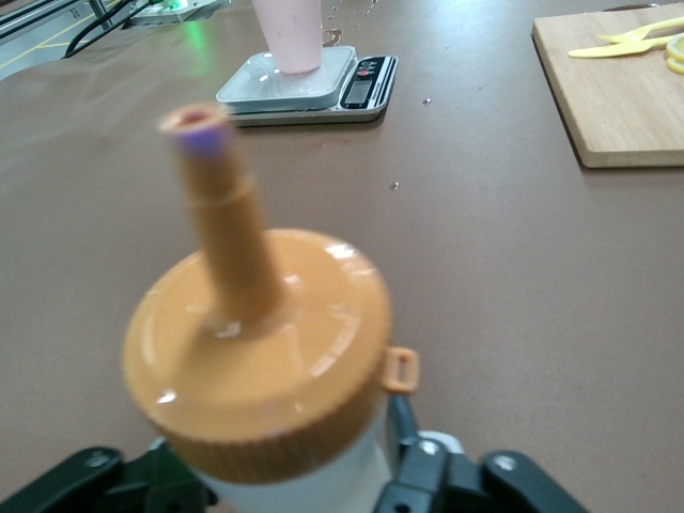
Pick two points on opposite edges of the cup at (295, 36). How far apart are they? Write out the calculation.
Real size ~ 6.2 cm
Opposite edges: (265, 36), (321, 36)
Size in the image = 321 - 265 = 56 px
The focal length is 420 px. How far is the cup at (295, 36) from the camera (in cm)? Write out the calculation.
Distance = focal length * real size / size in the image = 420 * 6.2 / 56 = 46.5 cm
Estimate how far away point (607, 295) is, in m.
0.257
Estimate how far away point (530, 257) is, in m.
0.288
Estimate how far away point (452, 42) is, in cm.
58.2
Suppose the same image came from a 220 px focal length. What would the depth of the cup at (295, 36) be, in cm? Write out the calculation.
Distance = focal length * real size / size in the image = 220 * 6.2 / 56 = 24.4 cm
